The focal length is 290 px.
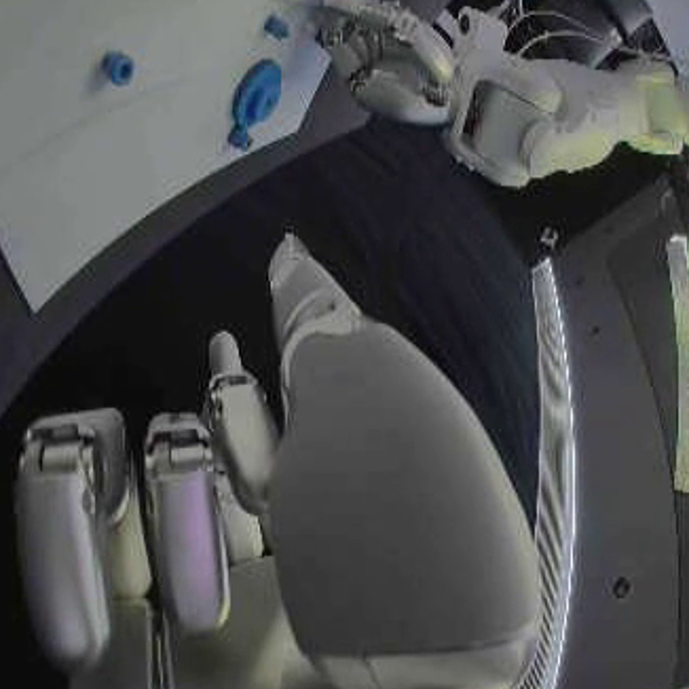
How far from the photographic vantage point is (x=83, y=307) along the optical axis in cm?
20.4

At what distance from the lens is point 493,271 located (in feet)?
5.70

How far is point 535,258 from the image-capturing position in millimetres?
2555

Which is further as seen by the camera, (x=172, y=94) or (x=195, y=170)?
(x=195, y=170)

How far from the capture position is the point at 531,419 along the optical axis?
5.084 feet

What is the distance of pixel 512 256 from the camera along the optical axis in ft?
7.15

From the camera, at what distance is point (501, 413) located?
1297mm

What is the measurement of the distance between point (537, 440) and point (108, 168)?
207.2 centimetres

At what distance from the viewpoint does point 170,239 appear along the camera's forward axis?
11.82 inches

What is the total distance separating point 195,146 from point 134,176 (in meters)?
0.07

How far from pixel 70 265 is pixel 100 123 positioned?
0.323 feet

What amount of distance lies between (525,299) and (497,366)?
1.02 meters

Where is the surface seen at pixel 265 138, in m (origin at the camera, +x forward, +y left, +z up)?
(0.338, 0.098, 0.223)

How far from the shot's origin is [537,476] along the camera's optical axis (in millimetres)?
1451

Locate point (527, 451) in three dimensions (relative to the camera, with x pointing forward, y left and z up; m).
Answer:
(1.407, -1.054, -0.451)

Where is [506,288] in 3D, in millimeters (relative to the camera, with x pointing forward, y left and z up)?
(1813, -1116, 326)

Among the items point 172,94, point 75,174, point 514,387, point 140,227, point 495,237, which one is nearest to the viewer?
point 75,174

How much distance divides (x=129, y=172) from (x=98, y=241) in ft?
0.18

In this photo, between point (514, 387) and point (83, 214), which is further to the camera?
point (514, 387)

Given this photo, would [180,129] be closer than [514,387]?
Yes

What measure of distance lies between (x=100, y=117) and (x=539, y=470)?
206.1 cm

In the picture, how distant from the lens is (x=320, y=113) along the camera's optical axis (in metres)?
0.43

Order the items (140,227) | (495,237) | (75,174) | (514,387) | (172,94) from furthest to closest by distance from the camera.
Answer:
(495,237) → (514,387) → (140,227) → (172,94) → (75,174)
